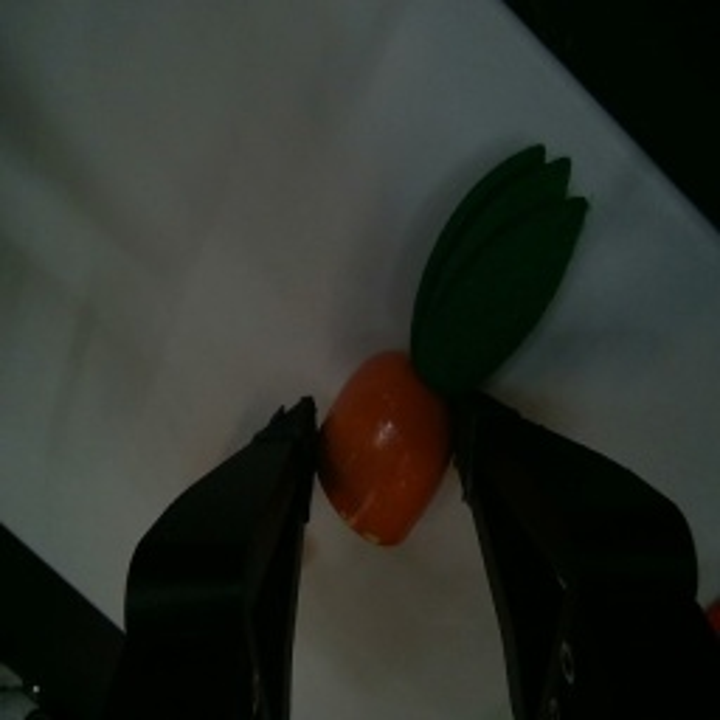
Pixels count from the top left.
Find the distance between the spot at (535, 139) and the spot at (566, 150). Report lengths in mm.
8mm
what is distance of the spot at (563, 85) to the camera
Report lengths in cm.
11.0cm
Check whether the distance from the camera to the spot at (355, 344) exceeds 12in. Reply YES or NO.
NO
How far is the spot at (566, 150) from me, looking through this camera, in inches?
4.4in
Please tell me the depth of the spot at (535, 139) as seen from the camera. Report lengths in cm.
11.3cm
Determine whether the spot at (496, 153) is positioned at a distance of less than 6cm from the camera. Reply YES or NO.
NO
